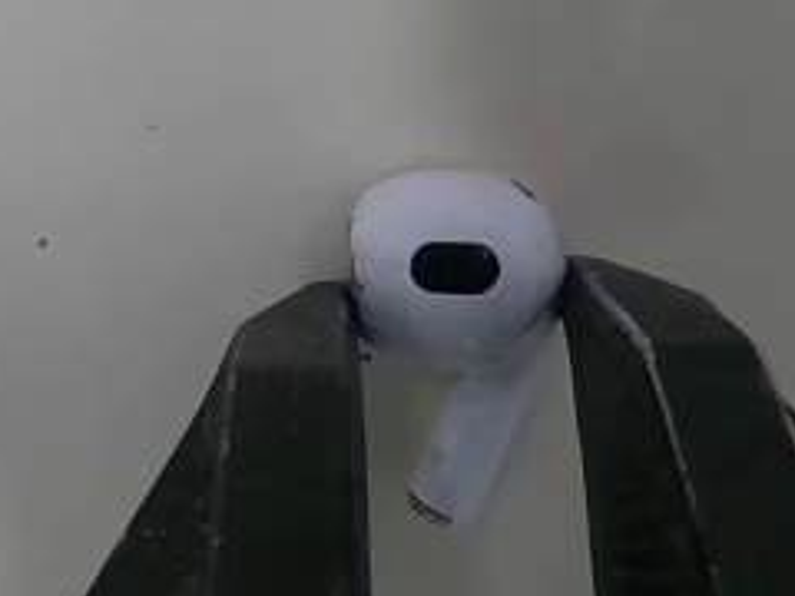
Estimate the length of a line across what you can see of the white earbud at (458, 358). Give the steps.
True span: about 2.9 cm
Opposite edges: (458, 170), (458, 521)
Span in the image = 521 - 170 = 351 px
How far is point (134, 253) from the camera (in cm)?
10.4
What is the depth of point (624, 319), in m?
0.08
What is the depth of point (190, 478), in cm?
7.2
